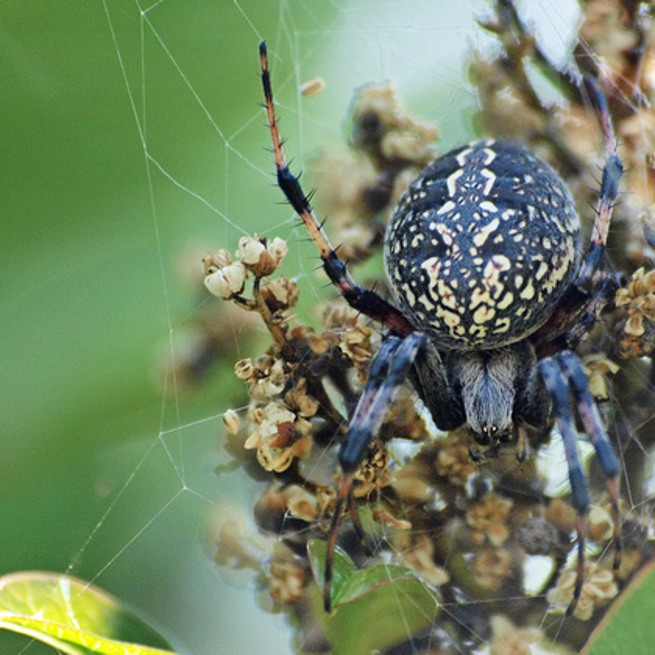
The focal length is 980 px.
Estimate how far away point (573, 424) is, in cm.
7.5
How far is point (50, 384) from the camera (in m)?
0.07
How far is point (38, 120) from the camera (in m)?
0.07
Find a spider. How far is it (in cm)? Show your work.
Position in the image: (481, 304)
Edge pixels: (453, 150), (570, 613)
Size in pixels = sqrt((570 - 453)^2 + (613 - 150)^2) = 478 px
Actual size ≈ 3.9 cm
Distance from the camera = focal length * actual size / size in pixels = 980 * 3.9 / 478 = 8.0 cm
